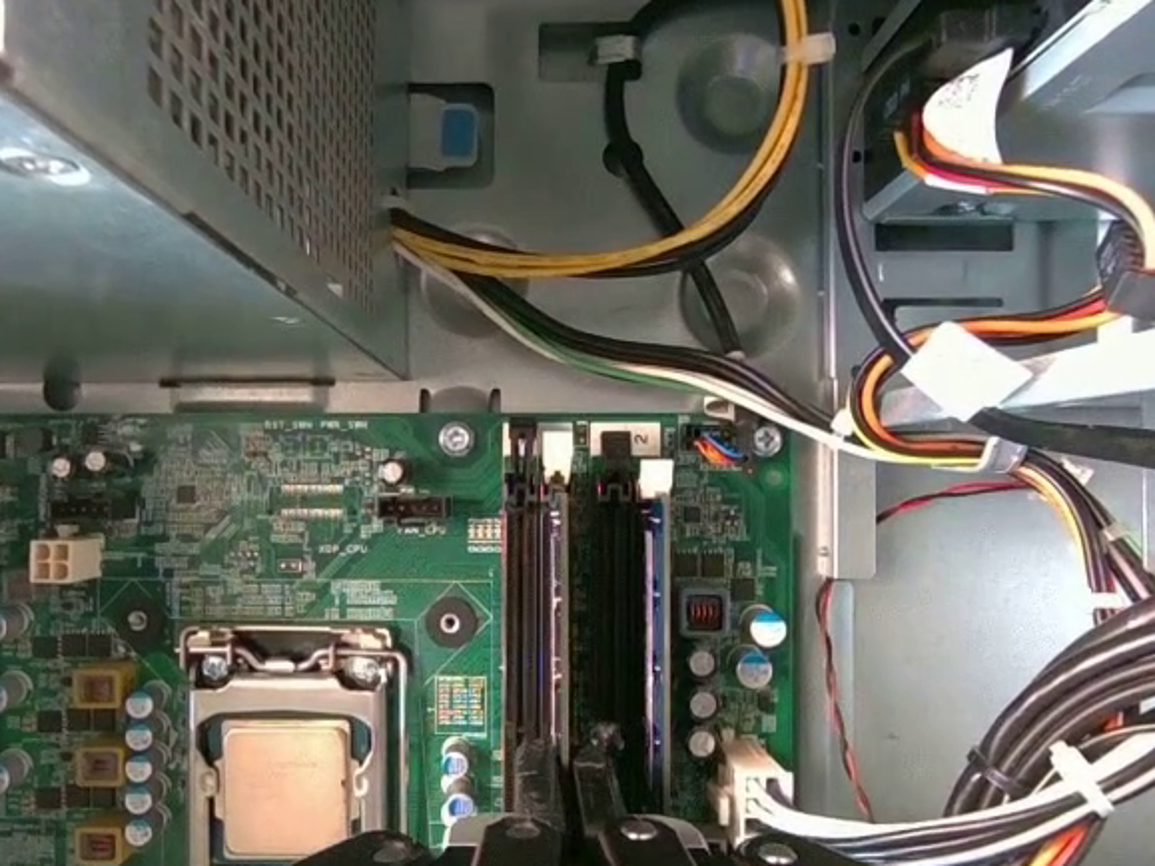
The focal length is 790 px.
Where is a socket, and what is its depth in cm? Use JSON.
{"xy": [288, 783], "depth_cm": 18.1}
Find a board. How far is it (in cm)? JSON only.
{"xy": [280, 523], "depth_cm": 18.8}
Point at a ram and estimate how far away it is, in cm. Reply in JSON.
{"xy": [557, 621], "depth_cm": 16.7}
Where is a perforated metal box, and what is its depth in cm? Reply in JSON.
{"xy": [180, 162], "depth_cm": 7.1}
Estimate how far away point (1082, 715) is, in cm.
13.1
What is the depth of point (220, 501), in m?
0.188
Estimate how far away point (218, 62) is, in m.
0.080
